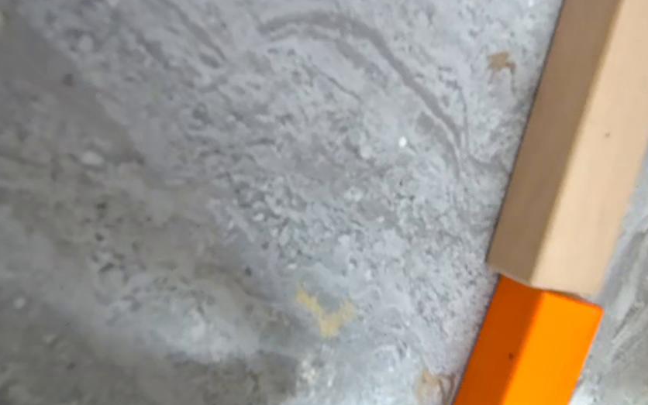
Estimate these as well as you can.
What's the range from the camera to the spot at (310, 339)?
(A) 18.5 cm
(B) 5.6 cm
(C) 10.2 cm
C
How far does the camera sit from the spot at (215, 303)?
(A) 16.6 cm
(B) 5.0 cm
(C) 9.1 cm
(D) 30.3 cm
C
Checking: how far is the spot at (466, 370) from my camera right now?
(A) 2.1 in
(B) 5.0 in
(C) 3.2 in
B
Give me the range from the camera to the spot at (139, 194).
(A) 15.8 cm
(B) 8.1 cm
B
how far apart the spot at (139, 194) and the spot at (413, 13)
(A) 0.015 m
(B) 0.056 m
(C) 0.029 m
B
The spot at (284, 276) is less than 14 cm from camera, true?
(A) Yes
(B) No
A
